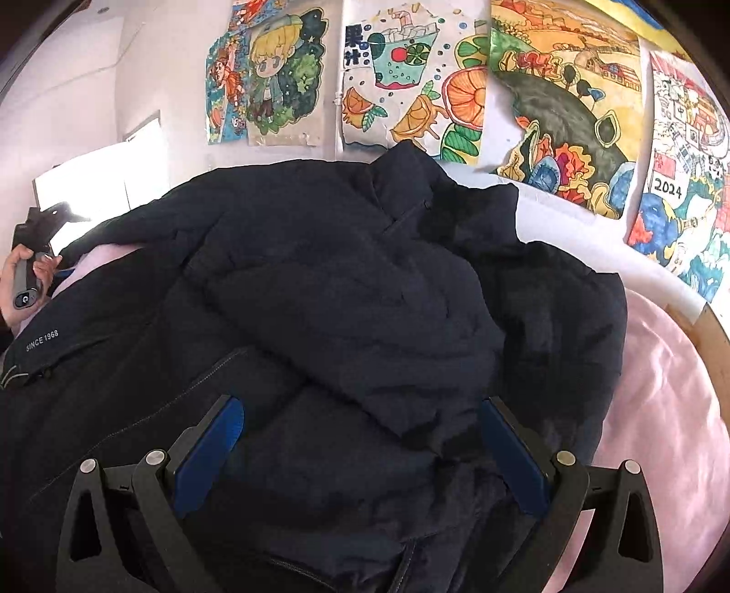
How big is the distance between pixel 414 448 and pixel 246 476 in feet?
0.343

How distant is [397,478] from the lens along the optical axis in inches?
5.68

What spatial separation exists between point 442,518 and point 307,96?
0.645 metres

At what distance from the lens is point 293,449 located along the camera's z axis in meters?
0.155

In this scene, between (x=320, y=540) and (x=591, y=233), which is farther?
(x=591, y=233)

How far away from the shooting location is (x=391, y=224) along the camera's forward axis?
337mm

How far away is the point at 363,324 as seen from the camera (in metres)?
0.211

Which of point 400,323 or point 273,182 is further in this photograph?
point 273,182

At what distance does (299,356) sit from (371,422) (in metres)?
0.070

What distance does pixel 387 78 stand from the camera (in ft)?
1.110

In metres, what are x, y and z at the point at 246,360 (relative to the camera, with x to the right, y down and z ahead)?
(-0.088, 0.037, 0.201)

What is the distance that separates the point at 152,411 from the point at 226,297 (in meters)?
0.123

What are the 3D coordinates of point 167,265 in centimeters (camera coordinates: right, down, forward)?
(-23.2, -5.7, 27.4)

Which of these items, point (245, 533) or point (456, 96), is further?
point (456, 96)

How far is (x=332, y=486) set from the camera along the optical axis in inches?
5.54

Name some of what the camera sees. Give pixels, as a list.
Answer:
- pink bedcover [666, 410]

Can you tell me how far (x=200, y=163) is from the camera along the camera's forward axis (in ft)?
2.352

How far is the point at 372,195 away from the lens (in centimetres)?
34.4
